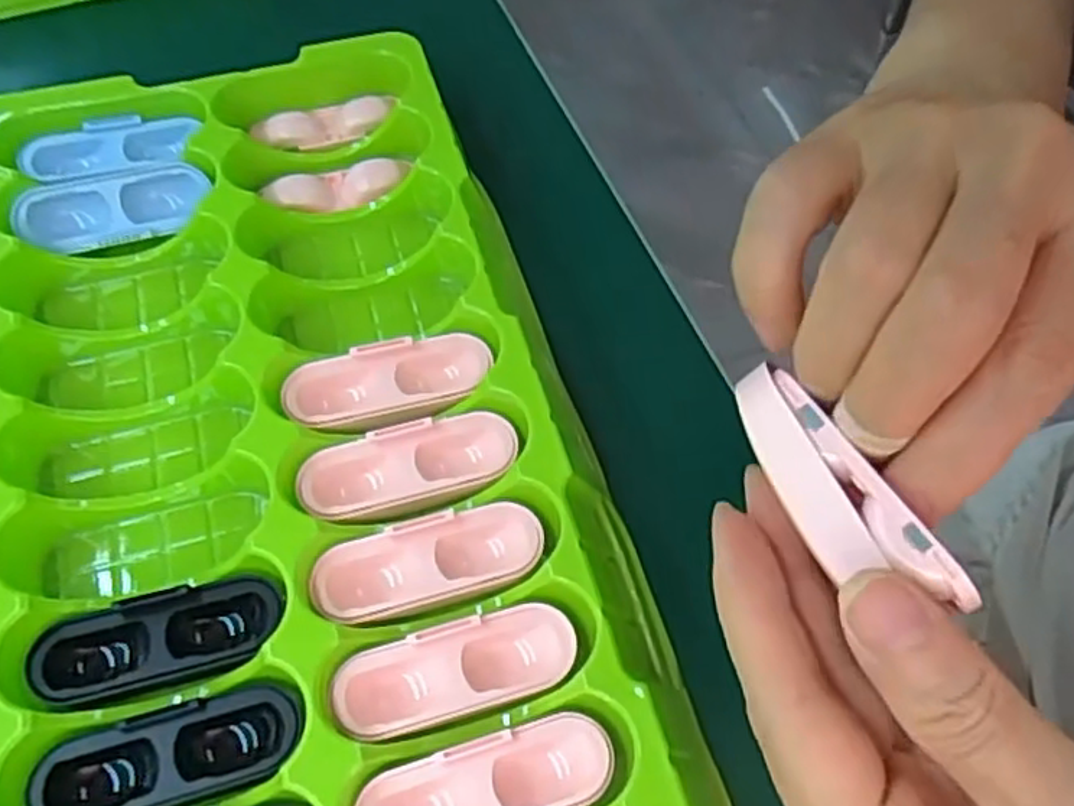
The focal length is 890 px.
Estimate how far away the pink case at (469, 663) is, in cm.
23.9
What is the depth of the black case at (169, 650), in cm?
24.1
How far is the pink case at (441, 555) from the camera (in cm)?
25.5
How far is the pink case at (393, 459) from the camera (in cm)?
26.8
